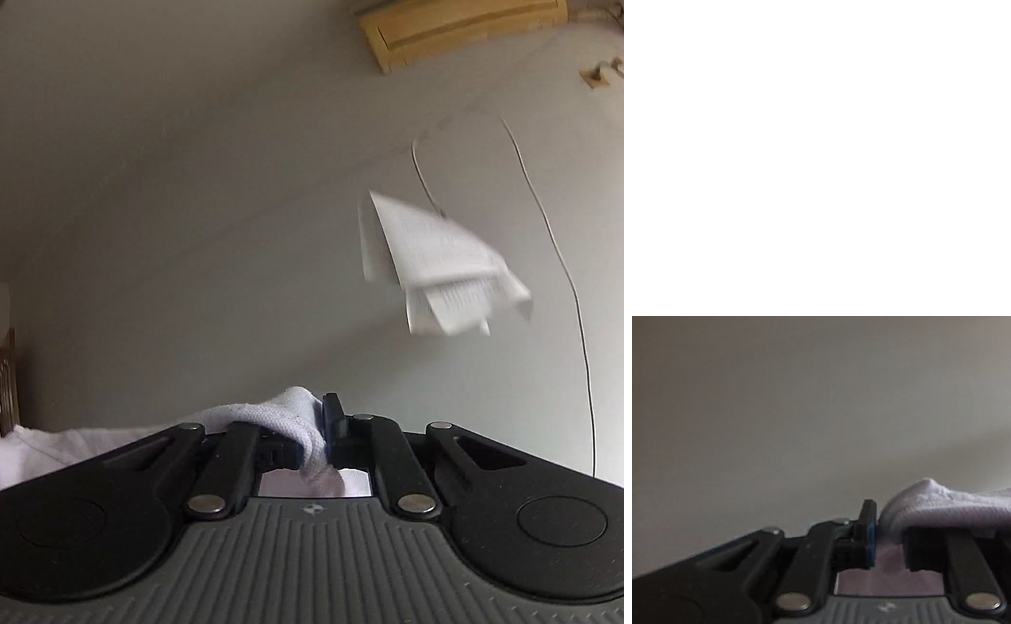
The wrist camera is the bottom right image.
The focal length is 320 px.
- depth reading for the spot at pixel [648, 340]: 133.6 centimeters
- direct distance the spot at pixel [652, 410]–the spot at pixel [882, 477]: 101.4 centimeters
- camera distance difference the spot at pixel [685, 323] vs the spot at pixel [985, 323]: 39.1 centimeters
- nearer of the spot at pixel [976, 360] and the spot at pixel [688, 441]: the spot at pixel [976, 360]
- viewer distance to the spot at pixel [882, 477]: 92.0 centimeters
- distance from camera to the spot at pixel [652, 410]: 125.6 centimeters
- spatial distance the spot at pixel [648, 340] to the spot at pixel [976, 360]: 145.0 centimeters
